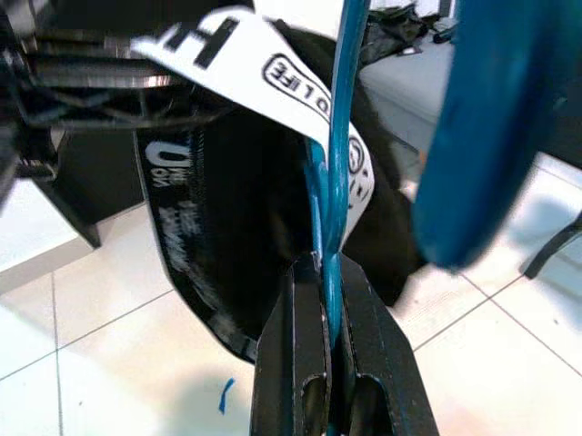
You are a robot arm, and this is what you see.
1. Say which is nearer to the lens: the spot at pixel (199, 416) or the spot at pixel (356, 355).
the spot at pixel (356, 355)
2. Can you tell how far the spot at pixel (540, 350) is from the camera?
0.810 metres
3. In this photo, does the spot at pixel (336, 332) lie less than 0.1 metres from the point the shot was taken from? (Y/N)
Y
